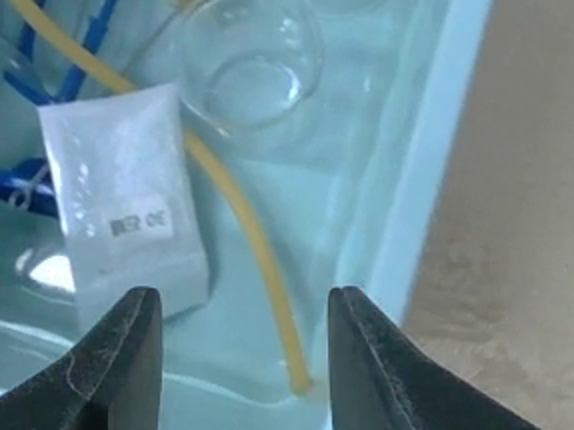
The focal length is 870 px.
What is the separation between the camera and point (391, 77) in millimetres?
383

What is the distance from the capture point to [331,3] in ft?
1.272

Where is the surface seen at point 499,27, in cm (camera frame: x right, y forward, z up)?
(9.5, 39.7, 8.5)

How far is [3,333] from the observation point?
1.152ft

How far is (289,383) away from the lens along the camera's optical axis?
367 mm

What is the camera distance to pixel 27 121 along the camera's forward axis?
37.6 centimetres

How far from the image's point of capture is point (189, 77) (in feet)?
1.258

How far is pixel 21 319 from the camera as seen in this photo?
1.187ft

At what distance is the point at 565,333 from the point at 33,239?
232 mm

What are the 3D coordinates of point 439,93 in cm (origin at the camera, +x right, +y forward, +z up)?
(4.2, 24.5, 3.4)

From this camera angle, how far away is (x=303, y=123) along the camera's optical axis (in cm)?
38.3

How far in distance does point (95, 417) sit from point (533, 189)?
325mm

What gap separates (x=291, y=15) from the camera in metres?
0.387

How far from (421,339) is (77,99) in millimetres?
182

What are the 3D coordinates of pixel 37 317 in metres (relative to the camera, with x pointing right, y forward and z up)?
(-0.106, 0.365, -0.043)
